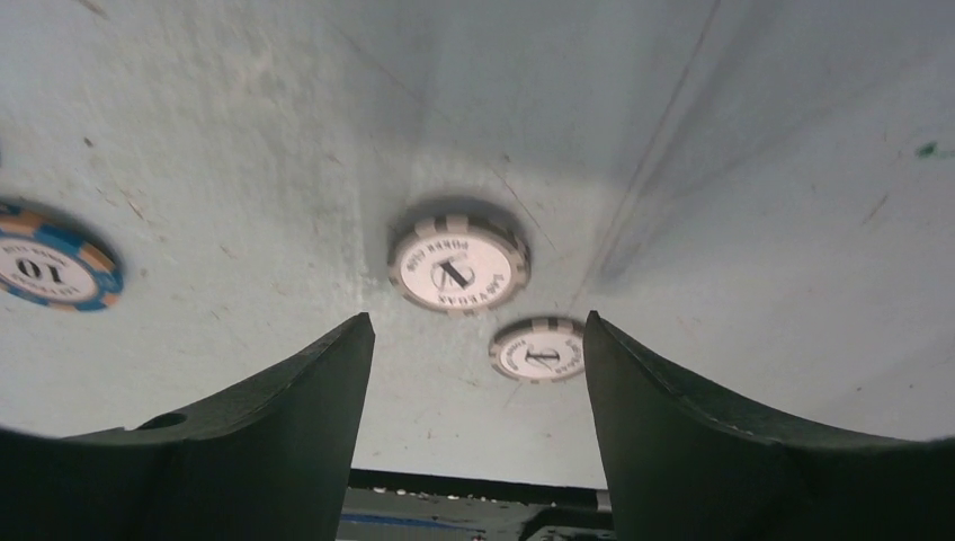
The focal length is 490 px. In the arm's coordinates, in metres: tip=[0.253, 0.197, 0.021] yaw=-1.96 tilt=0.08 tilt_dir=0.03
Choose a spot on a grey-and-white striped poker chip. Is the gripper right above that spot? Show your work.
Grey-and-white striped poker chip: pixel (458, 265)
Where the gripper would land: (477, 309)
Offset right in the image ~ -0.005 m
Offset up in the image ~ 0.021 m
Image right, in the arm's axes = (cos(yaw), sin(yaw)) = (cos(-1.96), sin(-1.96)) = (-0.379, -0.925)
Image up, in the arm's axes = (-sin(yaw), cos(yaw)) = (0.925, -0.379)
Move = offset right * image right + offset up * image up = -0.005 * (-0.379, -0.925) + 0.021 * (0.925, -0.379) = (0.021, -0.003) m
Goal = tip + move = (0.253, 0.197) + (0.021, -0.003) = (0.274, 0.194) m
Distance to move = sqrt(0.021**2 + (-0.003)**2) = 0.021 m
Lined up (within 0.02 m)? 0.021 >= 0.02, so no
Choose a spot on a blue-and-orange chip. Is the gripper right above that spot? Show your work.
Blue-and-orange chip: pixel (45, 271)
Where the gripper would land: (477, 309)
Offset right in the image ~ -0.128 m
Offset up in the image ~ 0.016 m
Image right, in the arm's axes = (cos(yaw), sin(yaw)) = (cos(-1.96), sin(-1.96)) = (-0.379, -0.925)
Image up, in the arm's axes = (-sin(yaw), cos(yaw)) = (0.925, -0.379)
Move = offset right * image right + offset up * image up = -0.128 * (-0.379, -0.925) + 0.016 * (0.925, -0.379) = (0.063, 0.112) m
Goal = tip + move = (0.253, 0.197) + (0.063, 0.112) = (0.316, 0.309) m
Distance to move = sqrt(0.063**2 + 0.112**2) = 0.129 m
Lined up (within 0.02 m)? 0.129 >= 0.02, so no
